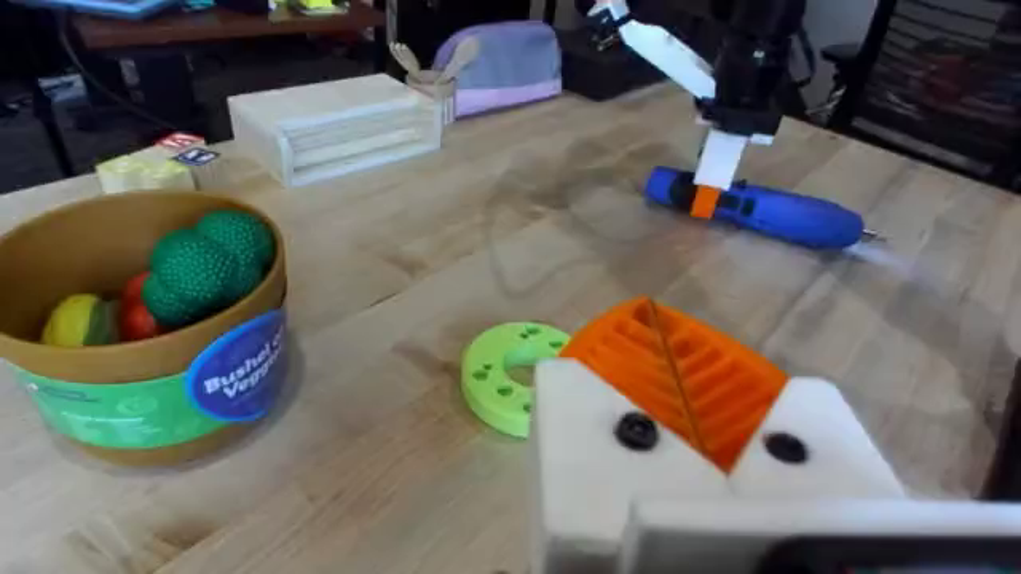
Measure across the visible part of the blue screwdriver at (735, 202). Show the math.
Real span ≈ 25.3 cm
Edges: (649, 181), (878, 239)
Span in the image = √((878 − 649)² + (239 − 181)²) = 236 px
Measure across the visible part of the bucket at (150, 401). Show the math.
Real span ≈ 15.5 cm
Edges: (143, 192), (143, 464)
Span in the image = 464 − 192 = 272 px
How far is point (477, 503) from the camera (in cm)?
31.4
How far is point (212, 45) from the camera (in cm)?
130.3
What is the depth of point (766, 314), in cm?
47.9
